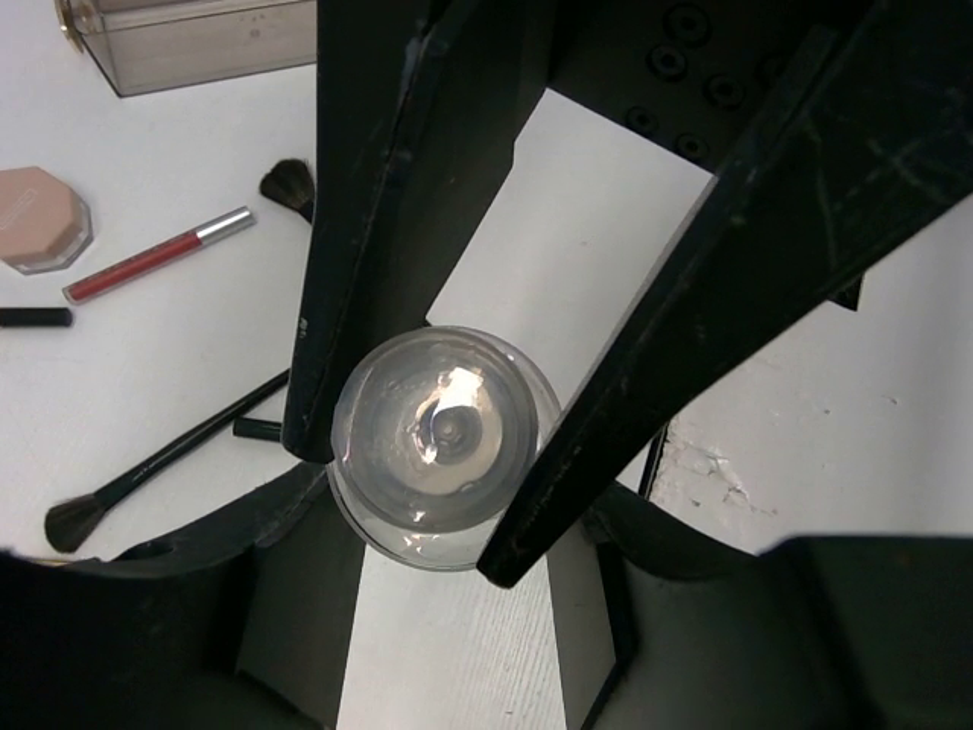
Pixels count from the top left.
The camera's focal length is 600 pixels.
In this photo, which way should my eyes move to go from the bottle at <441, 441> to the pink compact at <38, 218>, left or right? Left
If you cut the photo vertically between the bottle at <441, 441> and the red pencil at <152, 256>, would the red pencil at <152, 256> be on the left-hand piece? Yes
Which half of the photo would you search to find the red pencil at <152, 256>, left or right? Left
